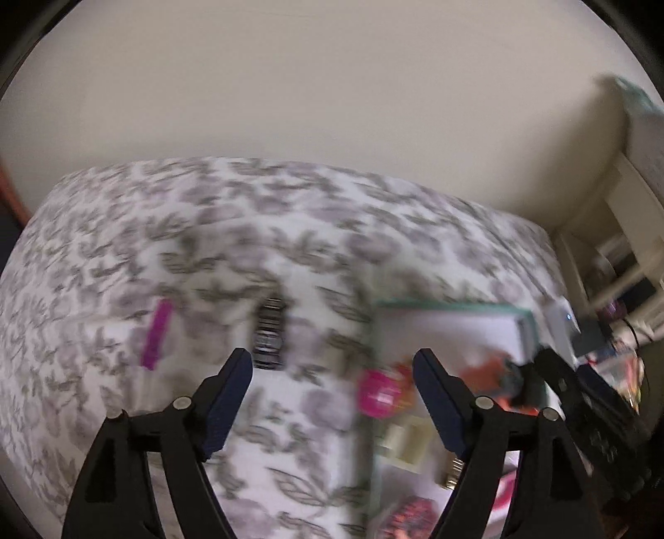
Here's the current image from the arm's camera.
The true width of the small black toy car is 1.1 inches.
The purple strip lies at roughly 8.7 inches from the camera.
Of the teal-rimmed tray and the pink toy, the one farther from the camera is the teal-rimmed tray.
